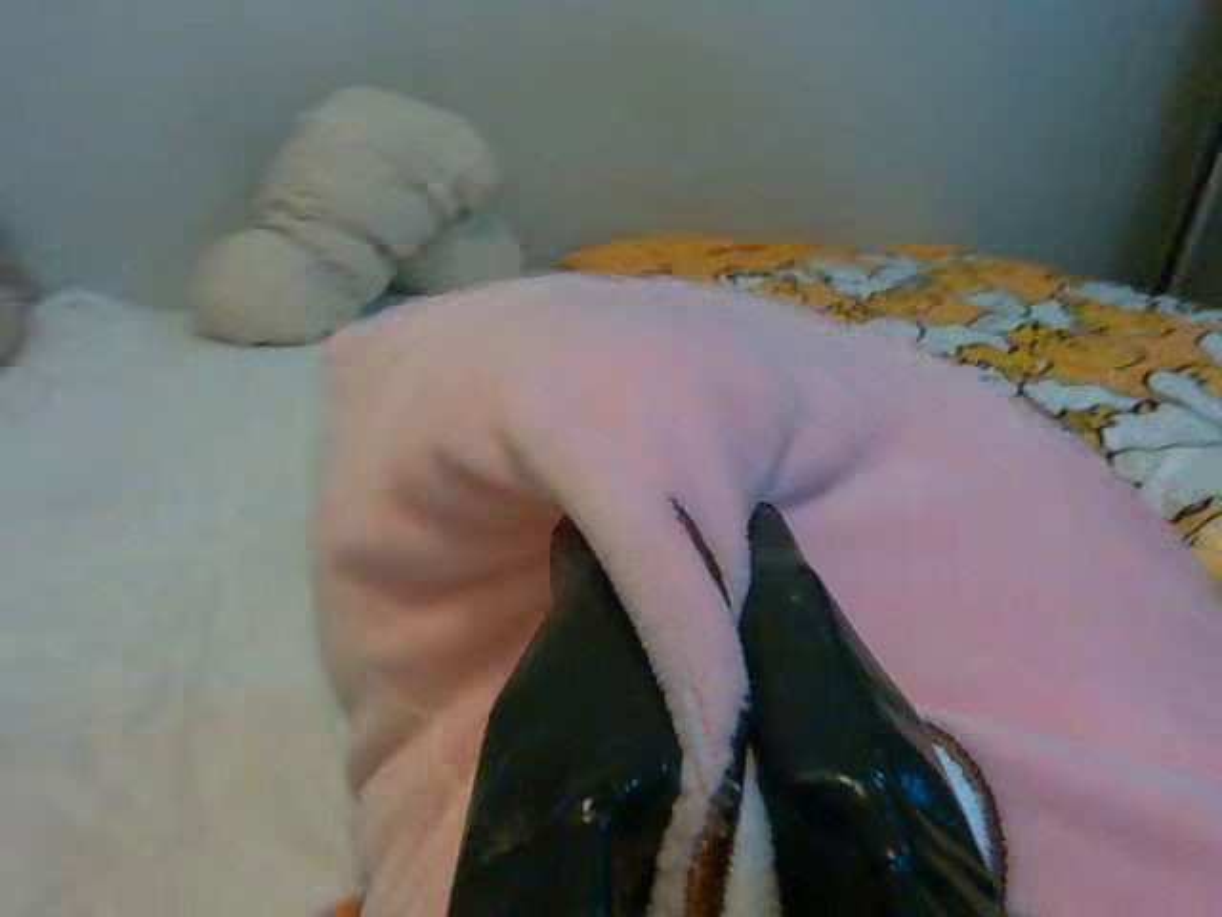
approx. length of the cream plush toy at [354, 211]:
38.0 cm
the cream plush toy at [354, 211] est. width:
23.8 cm
